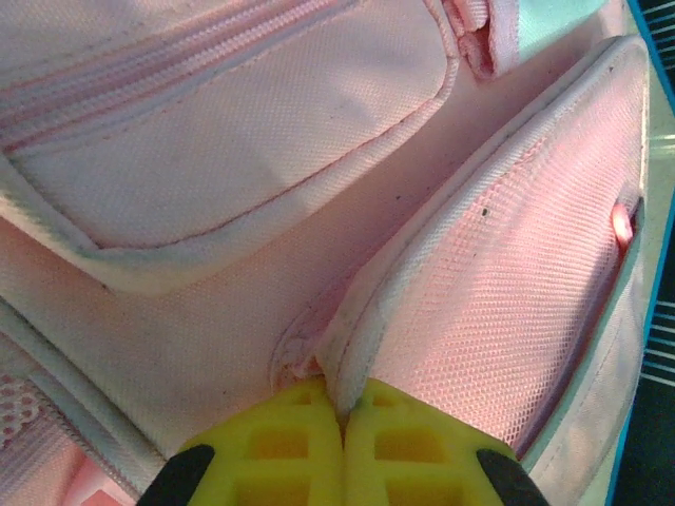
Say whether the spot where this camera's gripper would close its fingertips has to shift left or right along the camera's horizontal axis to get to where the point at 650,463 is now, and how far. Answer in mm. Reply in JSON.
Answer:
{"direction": "right", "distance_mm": 434}

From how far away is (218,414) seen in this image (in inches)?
3.73

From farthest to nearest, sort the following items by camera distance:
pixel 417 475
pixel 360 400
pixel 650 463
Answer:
pixel 650 463, pixel 360 400, pixel 417 475

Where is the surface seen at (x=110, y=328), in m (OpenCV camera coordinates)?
(-0.047, 0.016, 0.085)

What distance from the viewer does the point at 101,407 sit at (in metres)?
0.083

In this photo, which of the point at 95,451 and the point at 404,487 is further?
the point at 95,451

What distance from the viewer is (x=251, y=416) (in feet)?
0.235

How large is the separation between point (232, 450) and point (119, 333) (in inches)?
1.60

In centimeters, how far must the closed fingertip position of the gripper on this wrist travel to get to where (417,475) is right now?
3.8

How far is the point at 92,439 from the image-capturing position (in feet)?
0.263

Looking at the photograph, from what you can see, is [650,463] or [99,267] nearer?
[99,267]

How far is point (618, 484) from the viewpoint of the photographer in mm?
586

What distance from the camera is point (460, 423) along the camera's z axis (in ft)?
0.227

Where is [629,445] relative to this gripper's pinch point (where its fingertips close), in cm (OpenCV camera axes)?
(42.0, 24.4, 49.3)

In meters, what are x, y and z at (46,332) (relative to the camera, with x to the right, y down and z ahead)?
(-0.057, 0.016, 0.080)

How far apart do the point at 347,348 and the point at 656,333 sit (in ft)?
2.260

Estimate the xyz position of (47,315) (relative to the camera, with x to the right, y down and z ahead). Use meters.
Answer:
(-0.057, 0.012, 0.080)

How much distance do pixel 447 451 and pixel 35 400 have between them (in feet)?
0.252

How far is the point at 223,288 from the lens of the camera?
0.320 feet

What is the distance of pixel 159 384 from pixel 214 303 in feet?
0.069

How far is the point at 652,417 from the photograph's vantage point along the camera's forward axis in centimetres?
57.4

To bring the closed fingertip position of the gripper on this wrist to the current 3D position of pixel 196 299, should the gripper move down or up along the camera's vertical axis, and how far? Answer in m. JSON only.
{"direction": "up", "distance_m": 0.023}

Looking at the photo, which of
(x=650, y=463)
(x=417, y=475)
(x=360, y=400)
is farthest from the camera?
(x=650, y=463)

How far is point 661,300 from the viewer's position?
590 millimetres

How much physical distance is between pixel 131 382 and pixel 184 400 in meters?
0.012

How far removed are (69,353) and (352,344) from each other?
5.7 centimetres

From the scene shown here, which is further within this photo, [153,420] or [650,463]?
[650,463]
